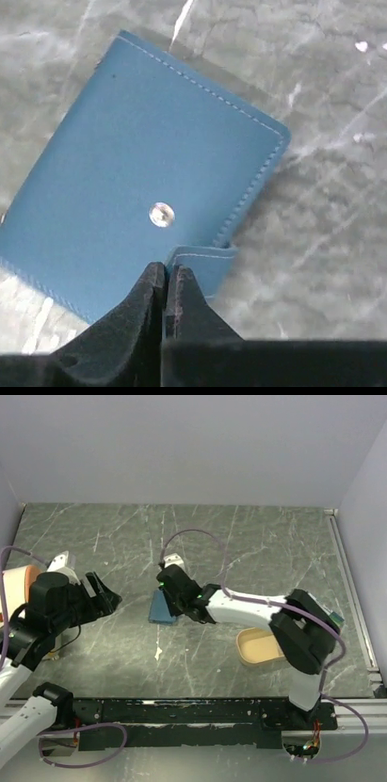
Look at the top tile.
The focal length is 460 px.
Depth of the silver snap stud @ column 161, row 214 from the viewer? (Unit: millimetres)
176
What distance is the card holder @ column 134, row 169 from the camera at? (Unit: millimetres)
176
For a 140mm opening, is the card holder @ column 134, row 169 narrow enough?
yes
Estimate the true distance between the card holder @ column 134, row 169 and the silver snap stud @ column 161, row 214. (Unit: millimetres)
20
